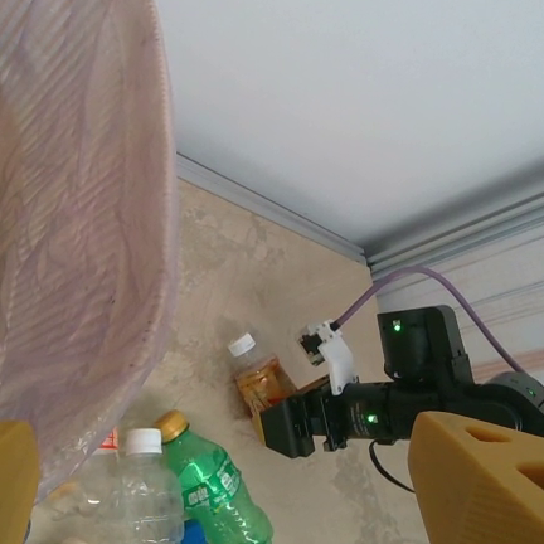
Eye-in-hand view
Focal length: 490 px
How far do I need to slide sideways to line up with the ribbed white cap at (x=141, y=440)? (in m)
My estimate is 0.064 m left.
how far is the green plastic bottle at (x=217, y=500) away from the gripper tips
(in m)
About 0.384 m straight-line.
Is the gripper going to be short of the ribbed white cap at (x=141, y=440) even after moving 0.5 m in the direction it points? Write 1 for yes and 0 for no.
0
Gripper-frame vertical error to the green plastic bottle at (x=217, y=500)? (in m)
It's 0.311 m down in the gripper's frame.
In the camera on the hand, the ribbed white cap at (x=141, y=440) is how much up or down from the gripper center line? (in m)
0.251 m down.
